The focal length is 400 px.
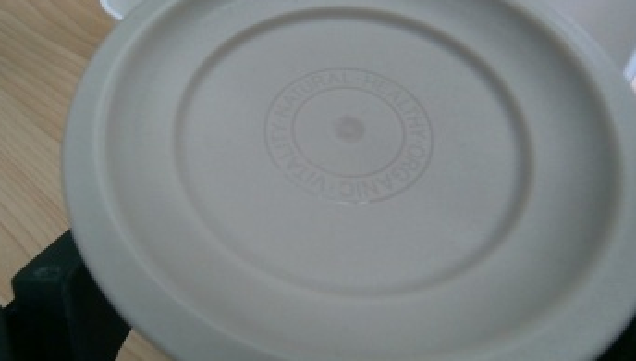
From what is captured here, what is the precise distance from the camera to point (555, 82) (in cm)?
8.4

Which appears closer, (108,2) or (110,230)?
(110,230)

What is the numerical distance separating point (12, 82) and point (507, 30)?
269 mm

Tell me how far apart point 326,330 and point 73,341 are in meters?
0.042

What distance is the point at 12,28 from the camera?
260 mm

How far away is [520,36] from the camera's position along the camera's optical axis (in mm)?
88

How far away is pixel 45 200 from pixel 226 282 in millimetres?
172

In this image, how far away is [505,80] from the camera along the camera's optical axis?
86 mm

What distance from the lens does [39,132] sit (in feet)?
0.690

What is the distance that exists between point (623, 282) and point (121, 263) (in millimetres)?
77

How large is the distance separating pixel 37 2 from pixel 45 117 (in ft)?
0.401

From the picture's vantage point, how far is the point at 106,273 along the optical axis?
0.058 meters

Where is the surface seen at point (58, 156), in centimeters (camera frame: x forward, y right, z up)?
(20.6, -14.0, 1.3)

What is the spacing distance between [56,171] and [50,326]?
6.48 inches

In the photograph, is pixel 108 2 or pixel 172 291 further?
pixel 108 2

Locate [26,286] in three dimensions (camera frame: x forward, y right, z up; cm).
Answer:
(6.0, -4.6, -1.7)

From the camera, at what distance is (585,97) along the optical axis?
0.268 ft

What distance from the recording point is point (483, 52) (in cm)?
8.9

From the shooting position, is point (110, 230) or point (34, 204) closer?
point (110, 230)

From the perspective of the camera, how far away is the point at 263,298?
0.062m

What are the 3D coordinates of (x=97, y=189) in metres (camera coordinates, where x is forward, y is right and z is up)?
(0.063, -0.036, -0.002)
